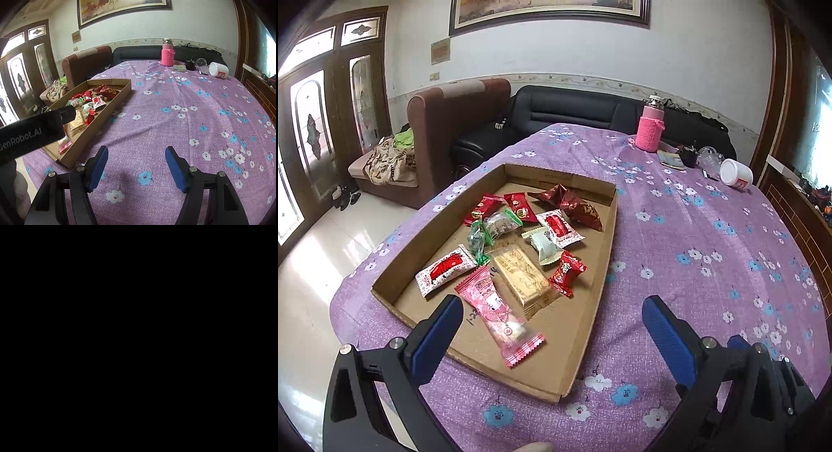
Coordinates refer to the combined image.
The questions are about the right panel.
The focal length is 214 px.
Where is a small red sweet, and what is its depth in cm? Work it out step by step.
Location: (567, 273)
Edges: (558, 291), (577, 257)
Size in the image = √((577 - 558)² + (291 - 257)²) = 39 px
True size ≈ 4.0 cm
Depth = focal length × true size / size in the image = 214 × 4.0 / 39 = 21.9 cm
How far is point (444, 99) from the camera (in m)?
0.997
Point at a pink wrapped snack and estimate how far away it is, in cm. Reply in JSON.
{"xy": [500, 318], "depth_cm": 17.0}
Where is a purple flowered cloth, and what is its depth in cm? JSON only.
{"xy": [711, 250], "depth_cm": 28.4}
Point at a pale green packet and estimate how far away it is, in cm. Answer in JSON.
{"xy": [543, 243], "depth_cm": 24.1}
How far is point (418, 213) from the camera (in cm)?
29.7
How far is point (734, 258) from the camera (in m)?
0.271
